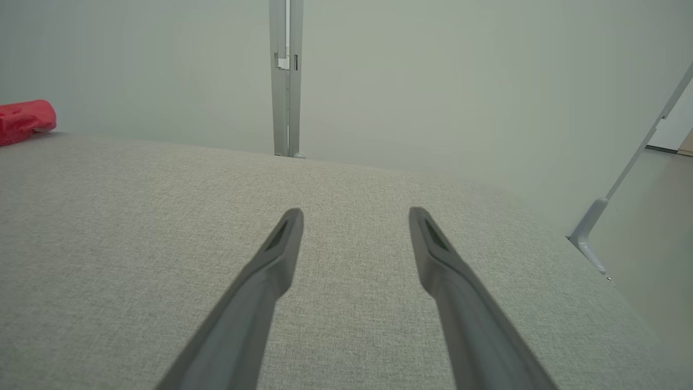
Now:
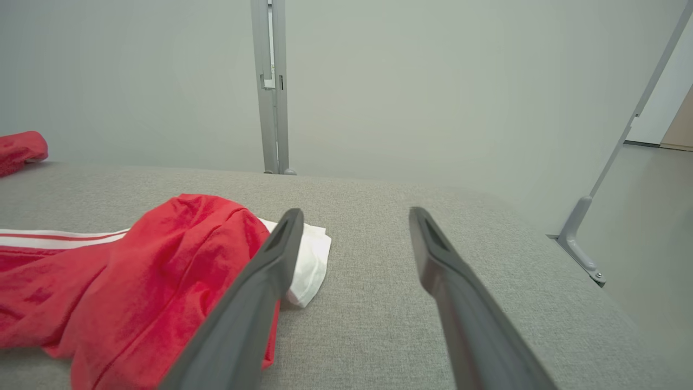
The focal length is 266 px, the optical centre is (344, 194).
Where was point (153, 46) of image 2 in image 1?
[166, 18]
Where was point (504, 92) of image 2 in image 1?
[527, 84]
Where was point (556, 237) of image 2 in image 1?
[568, 238]
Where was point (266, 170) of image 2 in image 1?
[276, 152]
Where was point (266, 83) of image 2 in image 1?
[280, 62]
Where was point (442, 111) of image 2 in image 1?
[461, 101]
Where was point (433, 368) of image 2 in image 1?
[448, 367]
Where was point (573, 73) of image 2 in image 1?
[601, 68]
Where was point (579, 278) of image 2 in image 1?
[599, 282]
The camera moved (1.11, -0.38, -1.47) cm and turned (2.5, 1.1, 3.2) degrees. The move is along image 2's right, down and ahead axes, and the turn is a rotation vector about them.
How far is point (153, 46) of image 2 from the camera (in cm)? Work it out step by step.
Match in image 1: (166, 18)
Lens distortion: too large to triangulate
Depth by eye ≈ 63.4 cm
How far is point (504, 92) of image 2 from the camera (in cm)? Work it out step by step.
Match in image 1: (527, 84)
Lens distortion: small
With the camera's turn undone = (527, 84) rotated by (-2.5, -1.1, -3.2) degrees = (511, 89)
Shift in x = 511 - 504 = 7 px, too small to triangulate
Depth by eye ≈ 69.3 cm
